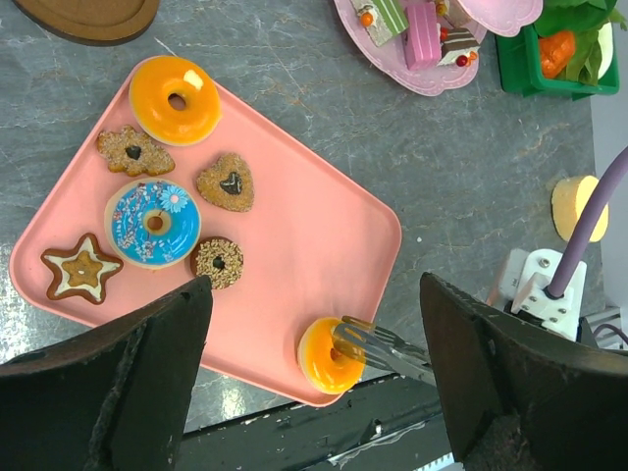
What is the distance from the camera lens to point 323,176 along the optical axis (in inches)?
15.63

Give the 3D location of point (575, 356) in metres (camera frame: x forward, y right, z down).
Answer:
(0.070, 0.047, 0.022)

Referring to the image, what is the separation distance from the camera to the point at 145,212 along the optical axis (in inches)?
11.11

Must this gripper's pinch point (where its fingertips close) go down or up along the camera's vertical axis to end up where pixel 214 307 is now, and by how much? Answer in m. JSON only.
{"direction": "down", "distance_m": 0.042}

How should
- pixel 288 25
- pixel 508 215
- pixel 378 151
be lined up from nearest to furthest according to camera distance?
pixel 288 25, pixel 378 151, pixel 508 215

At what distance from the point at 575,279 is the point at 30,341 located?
1.170 feet

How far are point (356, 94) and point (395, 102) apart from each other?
0.06m

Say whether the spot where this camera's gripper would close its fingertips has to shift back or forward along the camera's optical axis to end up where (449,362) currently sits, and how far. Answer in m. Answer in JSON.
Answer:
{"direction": "back", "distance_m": 0.035}

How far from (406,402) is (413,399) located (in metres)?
0.01

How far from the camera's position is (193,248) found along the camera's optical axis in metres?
0.32

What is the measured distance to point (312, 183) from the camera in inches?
15.37

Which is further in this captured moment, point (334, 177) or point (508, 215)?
point (508, 215)

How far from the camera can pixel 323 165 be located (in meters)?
0.39

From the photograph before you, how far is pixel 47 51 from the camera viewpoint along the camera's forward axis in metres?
0.28

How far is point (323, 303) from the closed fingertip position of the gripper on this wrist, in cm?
24.7

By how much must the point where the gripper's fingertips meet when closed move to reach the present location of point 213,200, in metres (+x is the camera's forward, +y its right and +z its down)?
(0.180, -0.089, -0.050)

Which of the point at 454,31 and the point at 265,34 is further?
the point at 454,31

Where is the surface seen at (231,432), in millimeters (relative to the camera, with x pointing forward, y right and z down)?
(338, -79, 173)

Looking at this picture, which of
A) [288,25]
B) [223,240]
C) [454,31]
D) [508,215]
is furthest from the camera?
[508,215]

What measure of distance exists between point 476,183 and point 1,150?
0.51 metres

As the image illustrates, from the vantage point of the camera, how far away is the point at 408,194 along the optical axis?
0.46 meters

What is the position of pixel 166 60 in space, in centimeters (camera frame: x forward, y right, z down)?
(29.5, -11.9, -13.6)

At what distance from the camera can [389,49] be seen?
44.8 centimetres

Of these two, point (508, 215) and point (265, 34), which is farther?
point (508, 215)

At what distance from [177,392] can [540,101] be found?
0.70 metres

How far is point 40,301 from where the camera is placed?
0.869 feet

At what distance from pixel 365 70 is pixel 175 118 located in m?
0.24
